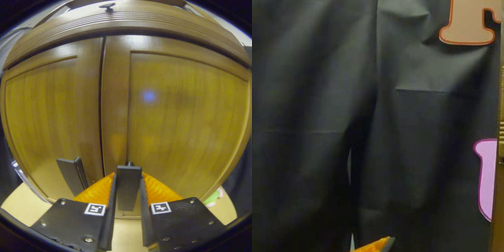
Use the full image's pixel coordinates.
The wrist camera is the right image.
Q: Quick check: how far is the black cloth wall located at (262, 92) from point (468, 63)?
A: roughly 0.560 m
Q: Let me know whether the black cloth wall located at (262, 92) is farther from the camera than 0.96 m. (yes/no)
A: no
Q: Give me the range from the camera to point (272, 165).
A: The camera is 0.559 m from point (272, 165).
